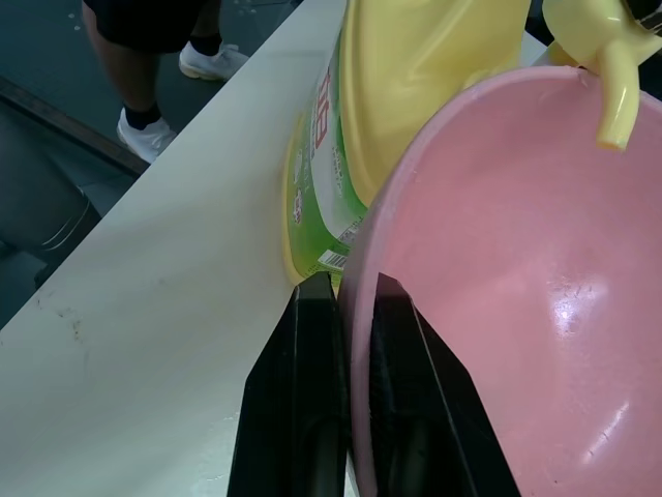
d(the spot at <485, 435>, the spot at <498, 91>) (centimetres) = 7.1
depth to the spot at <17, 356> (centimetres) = 21.5
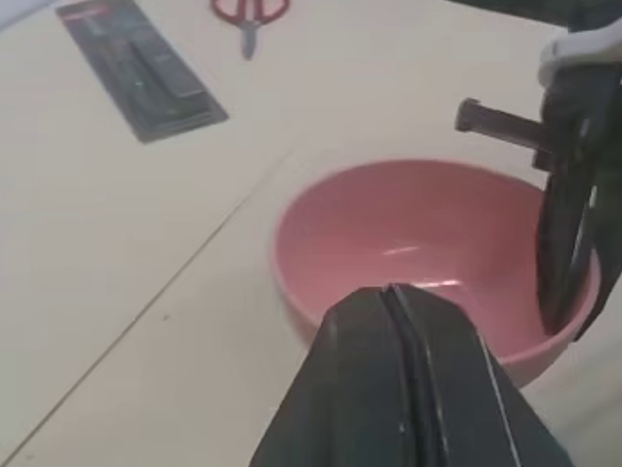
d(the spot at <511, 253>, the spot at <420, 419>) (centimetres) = 25.4
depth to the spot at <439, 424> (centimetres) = 6.3
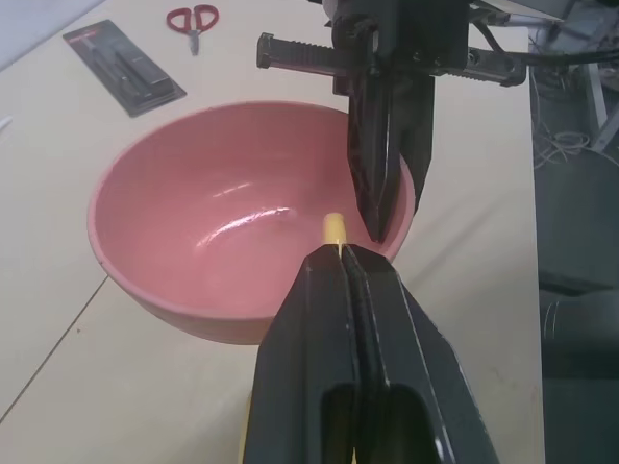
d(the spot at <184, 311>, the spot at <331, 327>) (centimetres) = 6.6
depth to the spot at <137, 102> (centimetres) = 53.7
